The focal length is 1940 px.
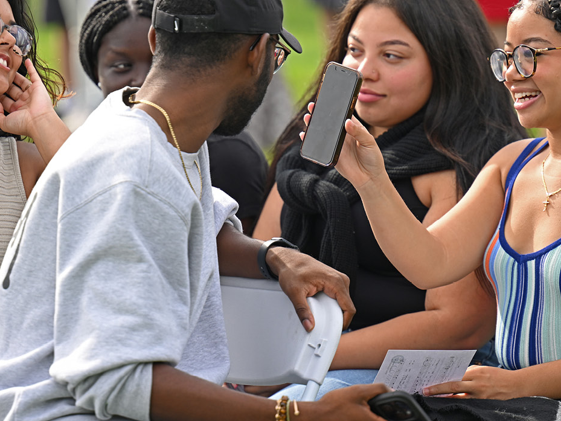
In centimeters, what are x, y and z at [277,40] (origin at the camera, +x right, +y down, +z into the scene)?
(-1, -41, 467)

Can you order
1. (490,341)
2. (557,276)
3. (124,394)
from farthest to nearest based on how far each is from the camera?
(490,341)
(557,276)
(124,394)

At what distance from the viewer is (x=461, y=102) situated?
673 centimetres

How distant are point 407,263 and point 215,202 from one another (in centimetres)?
63

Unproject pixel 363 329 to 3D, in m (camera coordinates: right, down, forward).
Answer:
(0.27, 0.38, 6.22)

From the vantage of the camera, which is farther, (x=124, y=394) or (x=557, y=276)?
(x=557, y=276)

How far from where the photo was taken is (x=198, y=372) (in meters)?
4.56

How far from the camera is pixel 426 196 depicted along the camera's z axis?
6468 millimetres

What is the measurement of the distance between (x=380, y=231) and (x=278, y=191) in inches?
54.2

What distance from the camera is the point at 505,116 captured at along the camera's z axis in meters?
6.93

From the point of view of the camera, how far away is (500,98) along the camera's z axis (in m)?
6.93

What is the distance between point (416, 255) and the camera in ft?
18.4

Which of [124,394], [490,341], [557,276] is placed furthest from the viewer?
[490,341]

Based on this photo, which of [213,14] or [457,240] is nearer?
[213,14]

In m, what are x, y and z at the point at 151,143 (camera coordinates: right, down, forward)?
(-0.28, -0.14, 4.14)

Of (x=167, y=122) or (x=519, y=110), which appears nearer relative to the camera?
(x=167, y=122)

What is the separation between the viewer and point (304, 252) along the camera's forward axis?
683cm

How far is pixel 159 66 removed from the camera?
4502mm

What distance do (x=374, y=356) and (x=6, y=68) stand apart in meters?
1.47

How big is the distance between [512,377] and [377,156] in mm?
706

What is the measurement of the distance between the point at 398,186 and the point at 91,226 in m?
2.69

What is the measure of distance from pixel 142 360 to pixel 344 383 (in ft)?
6.73

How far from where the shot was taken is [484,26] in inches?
277
